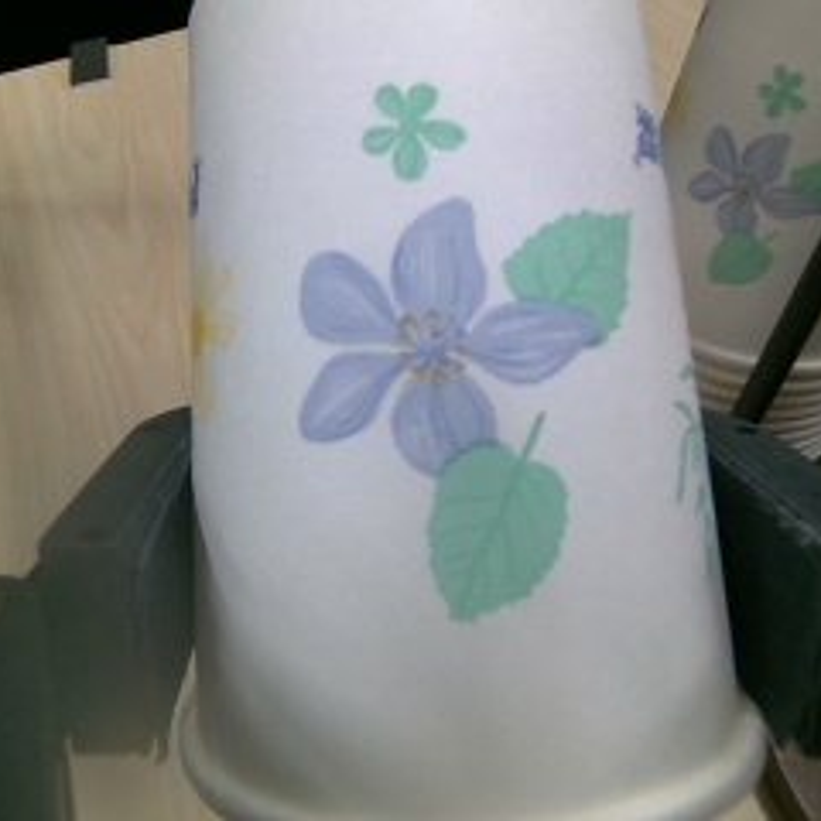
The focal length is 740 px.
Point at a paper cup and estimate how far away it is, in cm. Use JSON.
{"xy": [463, 658], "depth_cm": 5.5}
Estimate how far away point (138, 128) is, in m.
0.357
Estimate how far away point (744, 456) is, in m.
0.074
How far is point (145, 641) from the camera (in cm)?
6.1
